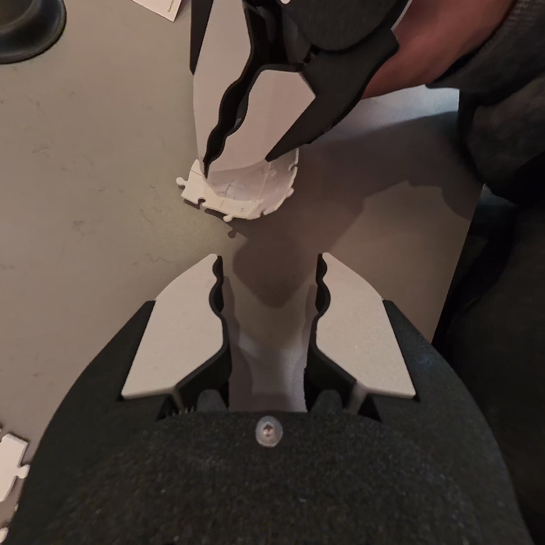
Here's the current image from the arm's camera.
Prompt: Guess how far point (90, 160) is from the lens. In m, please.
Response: I'd say 0.158 metres.

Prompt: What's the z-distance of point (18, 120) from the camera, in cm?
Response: Approximately 15.3 centimetres.

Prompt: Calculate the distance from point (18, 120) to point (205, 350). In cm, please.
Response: Just about 21.1 centimetres.

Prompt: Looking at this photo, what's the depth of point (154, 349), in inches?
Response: I'd say 2.8 inches.

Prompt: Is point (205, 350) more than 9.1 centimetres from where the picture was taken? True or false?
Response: False.

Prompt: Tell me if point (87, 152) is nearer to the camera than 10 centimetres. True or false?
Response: False.

